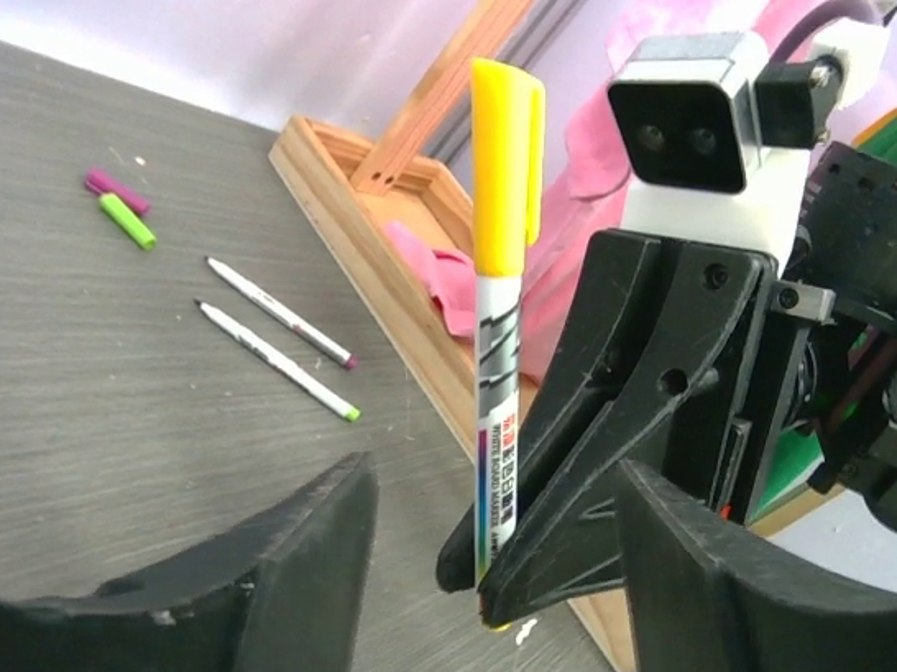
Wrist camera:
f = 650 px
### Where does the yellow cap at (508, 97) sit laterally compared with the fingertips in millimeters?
right 3 mm

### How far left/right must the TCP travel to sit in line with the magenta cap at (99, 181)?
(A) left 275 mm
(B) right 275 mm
A

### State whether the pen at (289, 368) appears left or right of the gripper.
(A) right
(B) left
B

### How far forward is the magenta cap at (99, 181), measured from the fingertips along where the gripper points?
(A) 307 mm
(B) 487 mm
A

